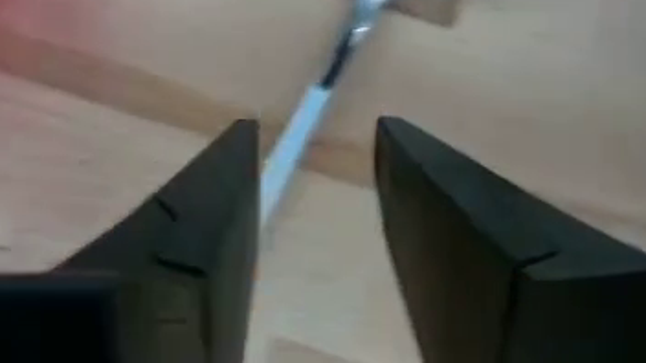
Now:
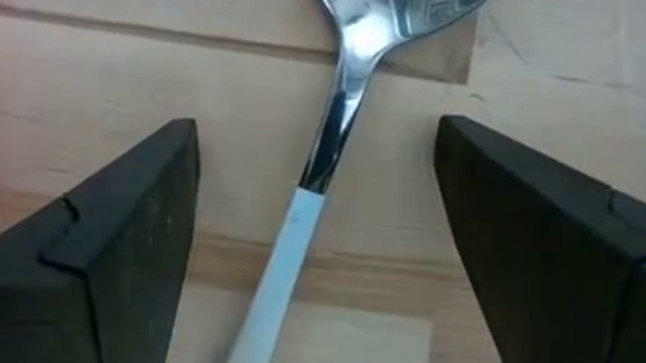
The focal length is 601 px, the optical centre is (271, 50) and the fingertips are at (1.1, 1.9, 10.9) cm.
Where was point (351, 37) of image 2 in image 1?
out of view
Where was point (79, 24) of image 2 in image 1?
out of view
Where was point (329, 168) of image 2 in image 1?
[339, 74]
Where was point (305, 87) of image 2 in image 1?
[329, 12]
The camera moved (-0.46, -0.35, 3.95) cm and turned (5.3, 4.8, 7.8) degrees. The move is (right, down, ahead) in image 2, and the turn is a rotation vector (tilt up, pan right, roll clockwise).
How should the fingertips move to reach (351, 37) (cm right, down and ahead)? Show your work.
Match in image 1: out of view, so can't triangulate
Depth ≈ 10.5 cm
Right of the camera = (x - centre x) * depth / focal length = (351 - 271) * 10.5 / 601 = 1.4 cm
Down from the camera = (y - centre y) * depth / focal length = (37 - 50) * 10.5 / 601 = -0.2 cm
From the fingertips = (right, down, depth) - fingertips = (1.4, -0.2, 10.5) - (1.1, 1.9, 10.9) = (0.3, -2.1, -0.4) cm
Between the fingers? no
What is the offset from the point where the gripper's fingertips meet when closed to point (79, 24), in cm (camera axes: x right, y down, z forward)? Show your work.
Match in image 1: out of view, so can't triangulate
Depth ≈ 11.2 cm
Right of the camera = (x - centre x) * depth / focal length = (79 - 271) * 11.2 / 601 = -3.6 cm
Down from the camera = (y - centre y) * depth / focal length = (24 - 50) * 11.2 / 601 = -0.5 cm
From the fingertips = (right, down, depth) - fingertips = (-3.6, -0.5, 11.2) - (1.1, 1.9, 10.9) = (-4.7, -2.4, 0.3) cm
Between the fingers? no
